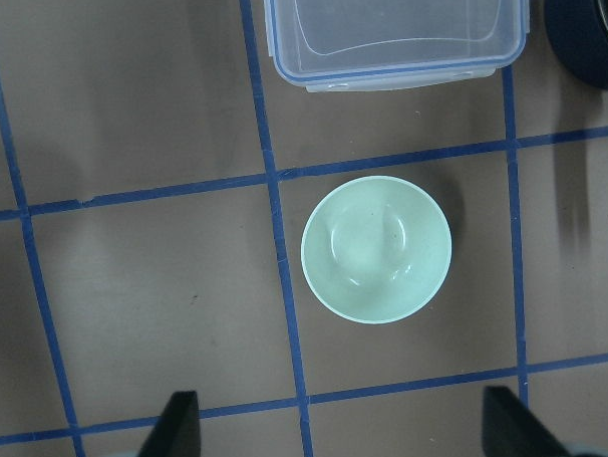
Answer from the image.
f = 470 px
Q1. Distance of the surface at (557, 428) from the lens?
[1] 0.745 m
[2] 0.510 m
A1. 2

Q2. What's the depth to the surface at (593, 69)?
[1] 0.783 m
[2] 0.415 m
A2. 2

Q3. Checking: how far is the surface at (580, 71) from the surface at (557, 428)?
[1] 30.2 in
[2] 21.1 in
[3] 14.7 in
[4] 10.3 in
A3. 3

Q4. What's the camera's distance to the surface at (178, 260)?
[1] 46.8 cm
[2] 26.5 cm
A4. 1

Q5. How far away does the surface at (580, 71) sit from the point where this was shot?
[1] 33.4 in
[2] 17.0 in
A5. 2

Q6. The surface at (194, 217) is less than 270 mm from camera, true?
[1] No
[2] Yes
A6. 1

